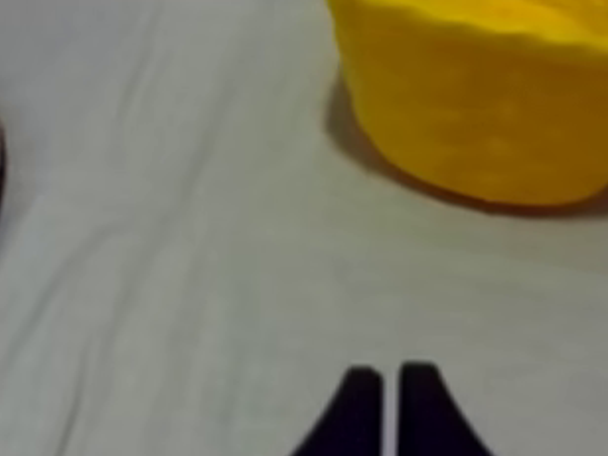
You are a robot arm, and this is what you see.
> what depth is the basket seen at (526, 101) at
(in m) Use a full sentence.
From the lens, the basket seen at (526, 101) is about 0.294 m away.
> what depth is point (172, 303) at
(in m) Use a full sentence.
From the lens, point (172, 303) is about 0.319 m away.
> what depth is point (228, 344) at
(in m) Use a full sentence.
From the lens, point (228, 344) is about 0.305 m away.
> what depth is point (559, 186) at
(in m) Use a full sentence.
From the lens, point (559, 186) is about 0.335 m away.
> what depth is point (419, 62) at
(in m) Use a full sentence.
From the lens, point (419, 62) is about 0.296 m away.
